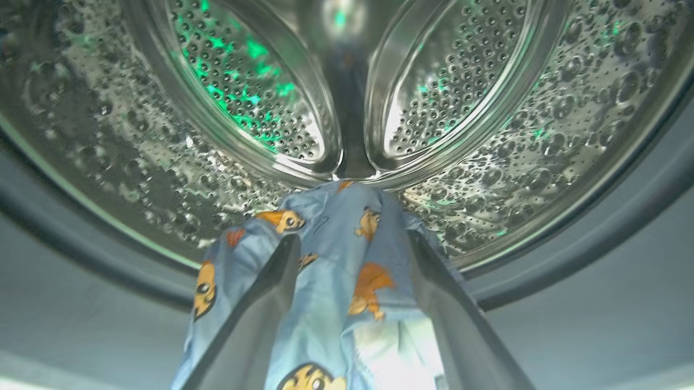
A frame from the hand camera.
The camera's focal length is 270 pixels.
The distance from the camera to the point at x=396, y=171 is 0.41 meters.
